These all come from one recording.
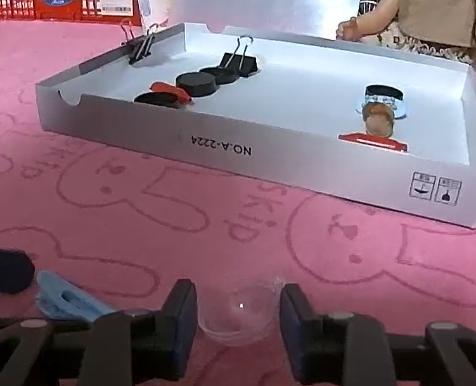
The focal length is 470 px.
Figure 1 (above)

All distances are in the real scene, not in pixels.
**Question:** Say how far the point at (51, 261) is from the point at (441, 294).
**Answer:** 180 mm.

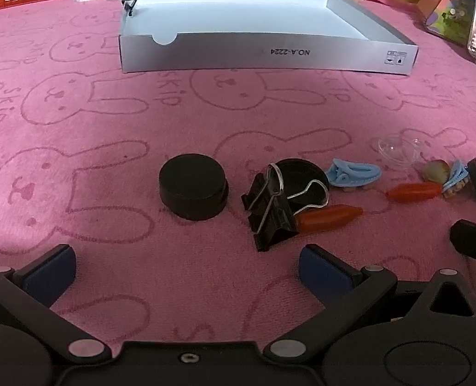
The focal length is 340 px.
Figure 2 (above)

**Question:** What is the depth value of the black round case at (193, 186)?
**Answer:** 168 mm.

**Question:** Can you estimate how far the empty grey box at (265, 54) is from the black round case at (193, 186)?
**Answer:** 172 mm.

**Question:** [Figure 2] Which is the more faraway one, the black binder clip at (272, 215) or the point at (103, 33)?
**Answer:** The point at (103, 33).

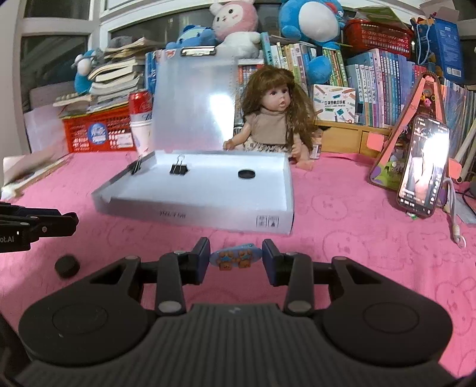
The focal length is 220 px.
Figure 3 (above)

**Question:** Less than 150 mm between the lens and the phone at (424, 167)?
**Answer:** Nope.

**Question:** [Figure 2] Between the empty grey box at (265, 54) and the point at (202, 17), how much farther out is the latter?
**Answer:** 95 mm.

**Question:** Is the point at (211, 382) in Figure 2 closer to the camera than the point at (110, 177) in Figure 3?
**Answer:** Yep.

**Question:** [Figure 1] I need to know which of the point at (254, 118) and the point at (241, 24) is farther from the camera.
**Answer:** The point at (241, 24).

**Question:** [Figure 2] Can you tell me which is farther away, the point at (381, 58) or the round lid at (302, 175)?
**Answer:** The point at (381, 58).

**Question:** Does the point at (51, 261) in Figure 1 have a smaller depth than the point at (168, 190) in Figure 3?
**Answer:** Yep.

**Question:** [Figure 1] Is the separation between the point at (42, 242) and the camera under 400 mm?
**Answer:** Yep.

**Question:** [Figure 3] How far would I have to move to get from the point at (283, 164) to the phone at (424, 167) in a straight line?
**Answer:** 284 mm.

